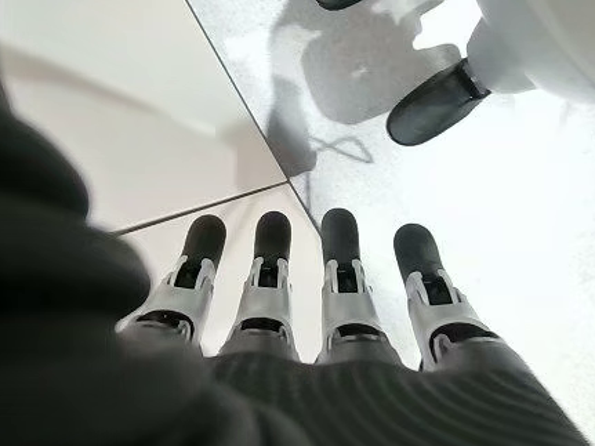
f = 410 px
### Could you estimate how far the spot at <214, 102> is from the camera? Use mm.
419 millimeters.

### need distance the spot at <561, 347> to the floor seen at <579, 217>
Use mm.
173 millimeters.

### how far between the spot at <583, 124> and the spot at <309, 98>
Use mm.
333 millimeters.

